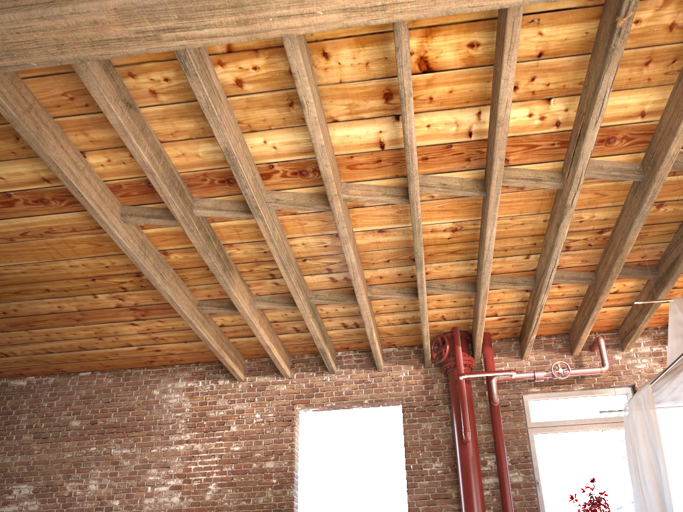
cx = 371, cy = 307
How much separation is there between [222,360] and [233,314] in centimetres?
70

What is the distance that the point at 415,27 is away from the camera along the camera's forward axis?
3345 millimetres

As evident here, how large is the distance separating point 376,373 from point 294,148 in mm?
3671

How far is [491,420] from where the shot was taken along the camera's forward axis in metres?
6.61

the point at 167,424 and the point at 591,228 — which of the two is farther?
the point at 167,424

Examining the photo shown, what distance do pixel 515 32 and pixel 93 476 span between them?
6.71 metres

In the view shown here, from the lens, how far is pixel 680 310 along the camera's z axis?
4.40 m

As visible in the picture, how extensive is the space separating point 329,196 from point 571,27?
6.13 ft

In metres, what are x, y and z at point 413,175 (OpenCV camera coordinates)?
(0.29, -0.91, 4.08)

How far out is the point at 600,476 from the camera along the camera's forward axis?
21.4 ft

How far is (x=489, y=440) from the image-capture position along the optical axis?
673 centimetres

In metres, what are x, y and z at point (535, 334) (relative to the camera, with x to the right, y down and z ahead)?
(1.81, 0.30, 6.45)

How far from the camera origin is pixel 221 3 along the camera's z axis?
8.61 ft

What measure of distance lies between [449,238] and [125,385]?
15.6 feet

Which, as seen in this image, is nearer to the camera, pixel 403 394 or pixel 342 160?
pixel 342 160

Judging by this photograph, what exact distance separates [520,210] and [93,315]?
452 centimetres

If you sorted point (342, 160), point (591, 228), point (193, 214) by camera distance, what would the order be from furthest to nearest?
point (591, 228) → point (193, 214) → point (342, 160)

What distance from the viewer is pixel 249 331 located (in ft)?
22.3

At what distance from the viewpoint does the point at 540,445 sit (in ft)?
22.1

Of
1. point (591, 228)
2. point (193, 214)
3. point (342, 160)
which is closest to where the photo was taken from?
point (342, 160)

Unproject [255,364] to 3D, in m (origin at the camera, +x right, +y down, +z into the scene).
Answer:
(-1.46, 0.73, 7.46)

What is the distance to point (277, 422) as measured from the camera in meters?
7.12

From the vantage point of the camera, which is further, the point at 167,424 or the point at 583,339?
the point at 167,424
